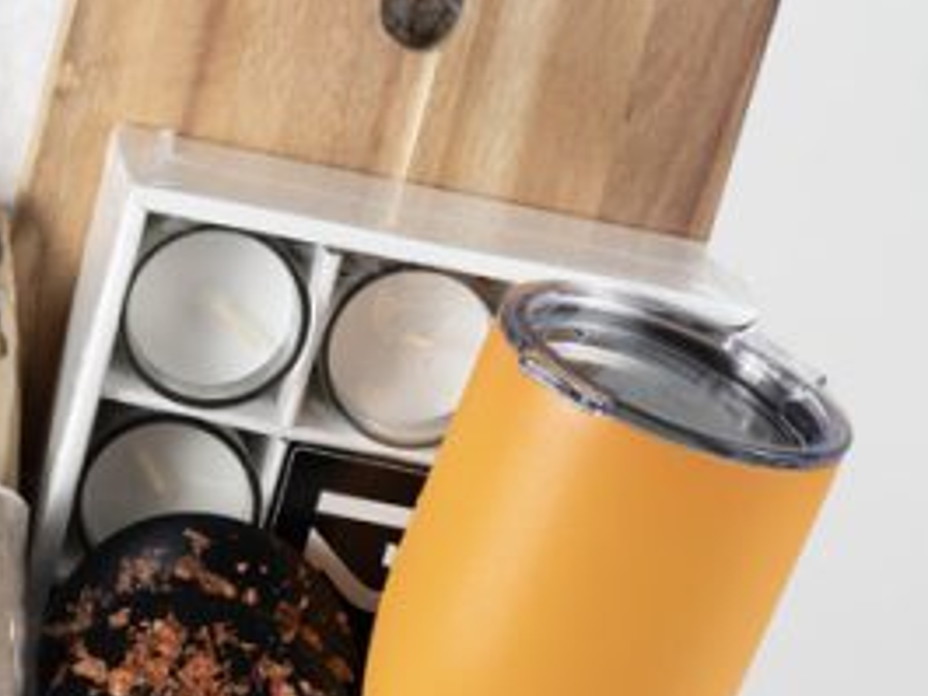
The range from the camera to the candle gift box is 120.0 centimeters.
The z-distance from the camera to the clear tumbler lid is 113.0 centimeters.
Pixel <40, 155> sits 124.7 centimeters from the camera.
